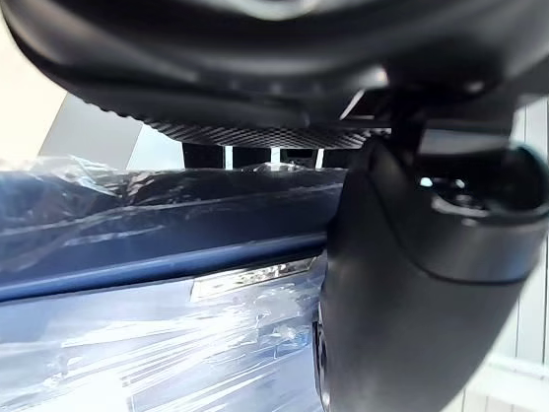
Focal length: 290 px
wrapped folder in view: yes
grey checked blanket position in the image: not in the image
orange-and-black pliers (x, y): orange-and-black pliers not visible
